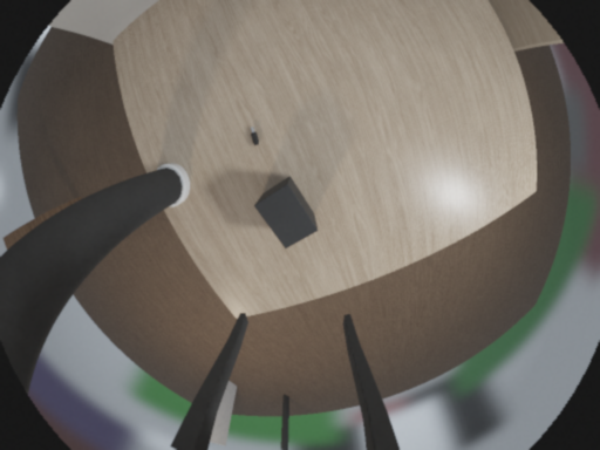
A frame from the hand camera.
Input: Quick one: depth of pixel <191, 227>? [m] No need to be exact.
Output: Roughly 0.39 m from the viewpoint.
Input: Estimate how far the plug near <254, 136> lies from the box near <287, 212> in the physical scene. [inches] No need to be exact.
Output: Looks like 6 in.
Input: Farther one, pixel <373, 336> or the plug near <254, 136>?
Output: That's pixel <373, 336>.
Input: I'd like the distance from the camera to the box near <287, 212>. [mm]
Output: Its depth is about 294 mm.
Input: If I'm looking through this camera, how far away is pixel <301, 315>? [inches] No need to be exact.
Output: Its depth is about 61 in.
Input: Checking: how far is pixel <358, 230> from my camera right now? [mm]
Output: It's 395 mm away.
